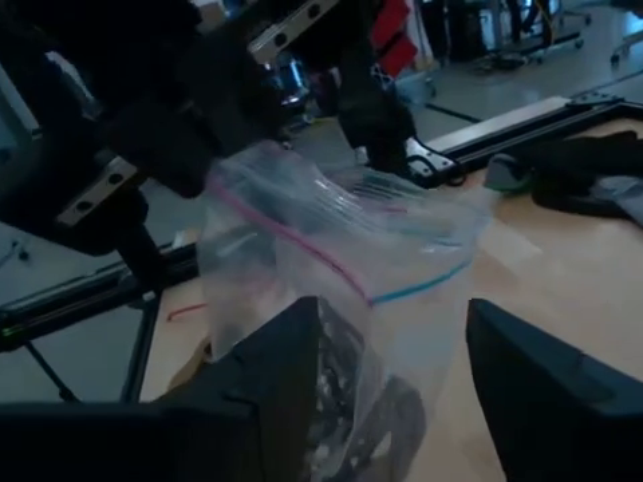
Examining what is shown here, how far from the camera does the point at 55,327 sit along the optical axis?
1.973 feet

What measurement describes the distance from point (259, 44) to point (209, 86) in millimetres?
36

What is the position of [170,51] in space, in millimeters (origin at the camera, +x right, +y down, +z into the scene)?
(-65, -82, 191)

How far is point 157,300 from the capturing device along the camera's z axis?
0.586 meters

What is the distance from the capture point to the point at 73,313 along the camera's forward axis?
60.3cm

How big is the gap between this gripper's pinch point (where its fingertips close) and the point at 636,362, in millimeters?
278

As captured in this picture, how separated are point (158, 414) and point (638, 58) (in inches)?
169.03

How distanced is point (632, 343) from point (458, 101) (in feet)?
12.020

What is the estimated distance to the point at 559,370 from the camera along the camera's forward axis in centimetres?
6.4

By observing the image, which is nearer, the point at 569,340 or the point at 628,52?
the point at 569,340

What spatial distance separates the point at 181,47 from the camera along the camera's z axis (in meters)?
0.193

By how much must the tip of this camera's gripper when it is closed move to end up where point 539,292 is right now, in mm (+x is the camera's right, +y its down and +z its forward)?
(177, 27, 267)

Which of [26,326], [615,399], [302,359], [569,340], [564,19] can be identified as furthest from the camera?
[564,19]

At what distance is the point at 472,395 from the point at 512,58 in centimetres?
451.3

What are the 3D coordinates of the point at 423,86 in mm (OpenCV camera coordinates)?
(984, -1483, 4117)

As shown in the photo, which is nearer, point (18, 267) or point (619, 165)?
point (619, 165)

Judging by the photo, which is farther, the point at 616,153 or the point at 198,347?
the point at 616,153

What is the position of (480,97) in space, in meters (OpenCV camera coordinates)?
(1.322, -1.199, 3.543)

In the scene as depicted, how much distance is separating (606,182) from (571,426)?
503 mm

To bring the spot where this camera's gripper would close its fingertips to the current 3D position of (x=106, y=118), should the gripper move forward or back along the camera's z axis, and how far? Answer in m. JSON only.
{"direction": "forward", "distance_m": 0.082}

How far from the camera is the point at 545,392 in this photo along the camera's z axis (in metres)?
0.065

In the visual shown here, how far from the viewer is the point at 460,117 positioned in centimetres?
323.1

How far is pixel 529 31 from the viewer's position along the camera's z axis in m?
4.206

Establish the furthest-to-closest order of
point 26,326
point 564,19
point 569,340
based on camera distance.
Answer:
point 564,19
point 26,326
point 569,340

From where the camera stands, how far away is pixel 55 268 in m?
3.036

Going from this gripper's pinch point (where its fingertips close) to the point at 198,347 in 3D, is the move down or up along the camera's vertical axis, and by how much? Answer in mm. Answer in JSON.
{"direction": "down", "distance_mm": 86}

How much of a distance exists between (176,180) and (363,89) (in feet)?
1.330
